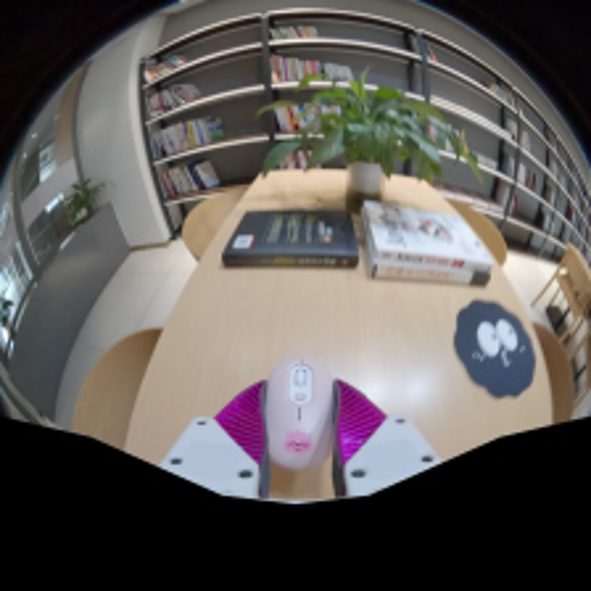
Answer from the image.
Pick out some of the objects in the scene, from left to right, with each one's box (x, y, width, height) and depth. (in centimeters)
wooden chair: [182, 190, 61, 69], 70.6 cm
white book: [195, 161, 24, 26], 172.4 cm
black book: [222, 211, 137, 55], 43.2 cm
green potted plant: [264, 69, 219, 145], 32.0 cm
white book: [361, 201, 132, 71], 39.4 cm
white book: [361, 216, 130, 69], 36.7 cm

